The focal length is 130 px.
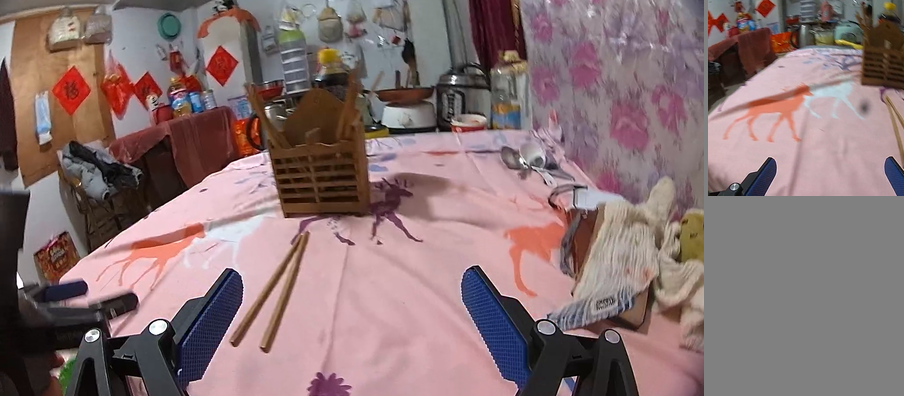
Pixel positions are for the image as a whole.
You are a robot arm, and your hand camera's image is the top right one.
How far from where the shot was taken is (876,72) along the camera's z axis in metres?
0.329

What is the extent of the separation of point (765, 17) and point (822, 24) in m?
1.119

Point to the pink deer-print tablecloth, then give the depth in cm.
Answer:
(830, 136), 21.5 cm

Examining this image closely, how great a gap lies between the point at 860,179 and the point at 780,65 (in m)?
0.557

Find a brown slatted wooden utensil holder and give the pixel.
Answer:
[886, 68]

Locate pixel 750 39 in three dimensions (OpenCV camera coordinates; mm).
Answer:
(-771, -806, 1614)

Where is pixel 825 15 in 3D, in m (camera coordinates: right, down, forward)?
(0.245, -1.375, 1.899)

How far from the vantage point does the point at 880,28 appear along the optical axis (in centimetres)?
31.1

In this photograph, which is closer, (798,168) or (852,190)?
(852,190)

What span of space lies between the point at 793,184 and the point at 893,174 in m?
0.126

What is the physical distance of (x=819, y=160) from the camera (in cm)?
17.8

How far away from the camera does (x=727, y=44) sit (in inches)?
55.19

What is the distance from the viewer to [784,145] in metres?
0.211

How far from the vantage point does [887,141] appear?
0.183m

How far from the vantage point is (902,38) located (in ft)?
0.967

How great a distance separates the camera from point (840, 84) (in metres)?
0.365

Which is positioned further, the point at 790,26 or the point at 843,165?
the point at 790,26

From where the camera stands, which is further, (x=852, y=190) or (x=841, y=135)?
(x=841, y=135)

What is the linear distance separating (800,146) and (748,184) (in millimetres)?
141
